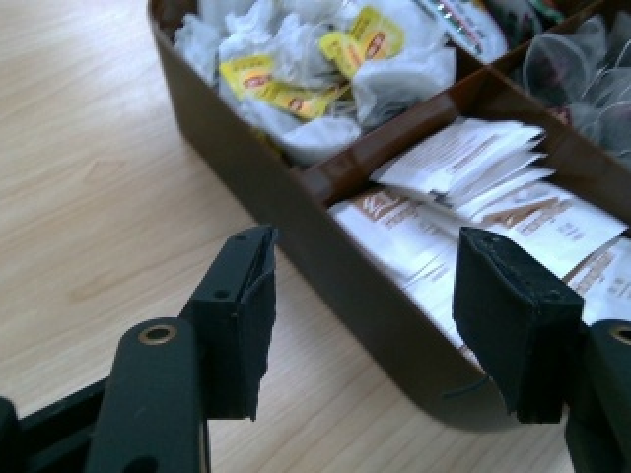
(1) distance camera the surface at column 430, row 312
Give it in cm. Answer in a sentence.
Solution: Seen from the camera, the surface at column 430, row 312 lies at a depth of 16.7 cm.
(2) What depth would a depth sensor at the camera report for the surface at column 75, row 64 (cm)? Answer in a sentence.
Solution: The surface at column 75, row 64 lies at roughly 25.6 cm from the camera.
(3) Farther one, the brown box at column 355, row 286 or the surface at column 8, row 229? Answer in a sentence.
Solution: Between the brown box at column 355, row 286 and the surface at column 8, row 229, the object deeper in the scene is the surface at column 8, row 229.
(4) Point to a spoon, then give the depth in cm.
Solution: I can't find the spoon in this picture.
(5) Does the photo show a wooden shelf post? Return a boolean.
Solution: False
